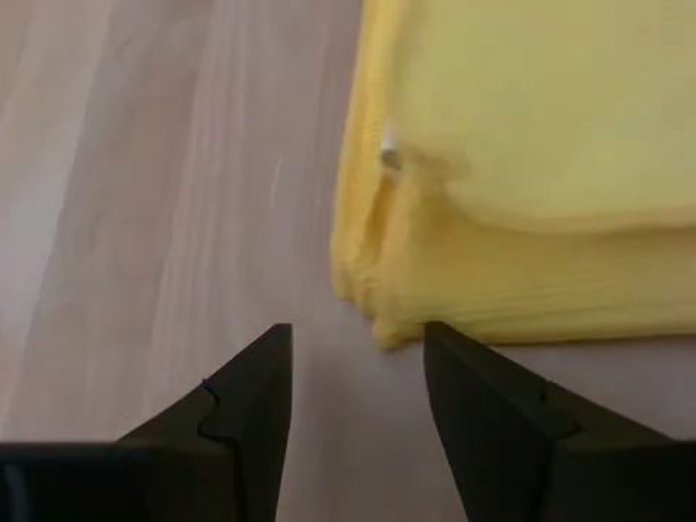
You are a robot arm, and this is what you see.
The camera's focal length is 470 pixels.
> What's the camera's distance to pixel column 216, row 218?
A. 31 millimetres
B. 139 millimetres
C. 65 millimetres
B
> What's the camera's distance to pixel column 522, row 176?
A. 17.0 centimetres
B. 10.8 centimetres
B
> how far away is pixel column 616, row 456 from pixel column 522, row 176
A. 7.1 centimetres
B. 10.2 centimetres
A
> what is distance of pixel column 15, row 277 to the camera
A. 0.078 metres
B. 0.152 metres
B
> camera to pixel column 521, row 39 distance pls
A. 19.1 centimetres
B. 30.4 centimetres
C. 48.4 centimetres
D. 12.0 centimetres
D
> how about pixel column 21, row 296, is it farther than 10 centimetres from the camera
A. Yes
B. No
A
